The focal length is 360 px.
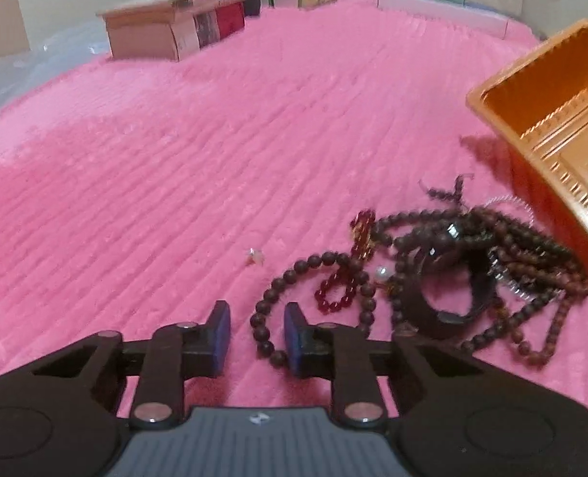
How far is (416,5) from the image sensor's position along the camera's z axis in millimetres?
728

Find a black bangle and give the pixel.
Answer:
[454,302]

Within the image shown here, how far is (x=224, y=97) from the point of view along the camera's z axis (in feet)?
1.160

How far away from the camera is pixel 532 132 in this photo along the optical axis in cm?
28.6

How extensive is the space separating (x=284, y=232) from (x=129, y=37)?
476 millimetres

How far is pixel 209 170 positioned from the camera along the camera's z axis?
26.0 cm

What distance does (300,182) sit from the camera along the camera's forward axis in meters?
0.248

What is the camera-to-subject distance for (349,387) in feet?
0.236

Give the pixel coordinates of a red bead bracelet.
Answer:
[336,294]

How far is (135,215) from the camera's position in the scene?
224 mm

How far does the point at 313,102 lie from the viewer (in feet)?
1.120

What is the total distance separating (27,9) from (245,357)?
127.6 cm

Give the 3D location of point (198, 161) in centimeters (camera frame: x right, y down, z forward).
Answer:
(-7.4, -6.0, 26.9)

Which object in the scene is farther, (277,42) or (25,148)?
(277,42)

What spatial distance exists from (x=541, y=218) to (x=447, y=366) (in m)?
0.208

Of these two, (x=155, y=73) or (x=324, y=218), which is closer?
(x=324, y=218)

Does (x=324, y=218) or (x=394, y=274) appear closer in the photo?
(x=394, y=274)

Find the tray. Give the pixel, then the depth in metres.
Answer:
[556,109], 0.276 metres

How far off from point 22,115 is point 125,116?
211 millimetres

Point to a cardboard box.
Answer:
(171,28)

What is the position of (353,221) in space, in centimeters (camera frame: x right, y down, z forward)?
(3.6, -1.0, 21.6)
